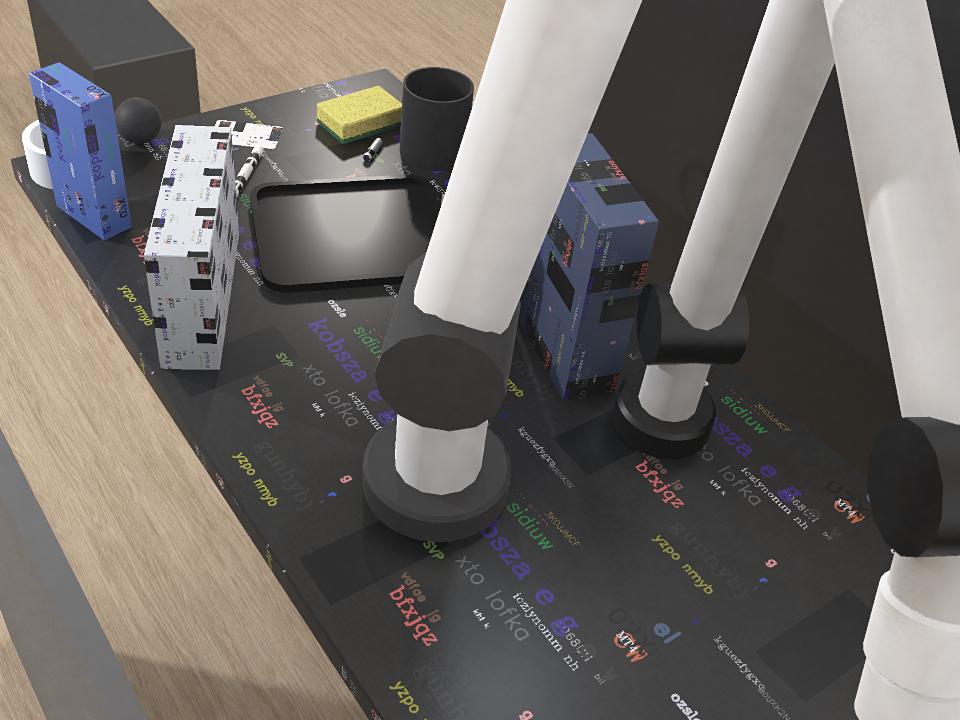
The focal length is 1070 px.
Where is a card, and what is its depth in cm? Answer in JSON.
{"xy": [252, 134], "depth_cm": 138.7}
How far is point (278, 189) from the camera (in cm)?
129.6
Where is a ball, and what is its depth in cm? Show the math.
Pixel: (137, 120)
Edges: (135, 98), (141, 143)
Span in the image = √((141 - 135)² + (143 - 98)²) = 45 px
True span ≈ 5.4 cm
Depth = focal length · true span / span in the image = 1070 · 5.4 / 45 = 128.4 cm
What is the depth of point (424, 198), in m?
1.315
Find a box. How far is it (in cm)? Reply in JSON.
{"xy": [193, 248], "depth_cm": 97.8}
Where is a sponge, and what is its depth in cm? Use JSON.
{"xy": [359, 114], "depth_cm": 139.5}
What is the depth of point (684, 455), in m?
1.035
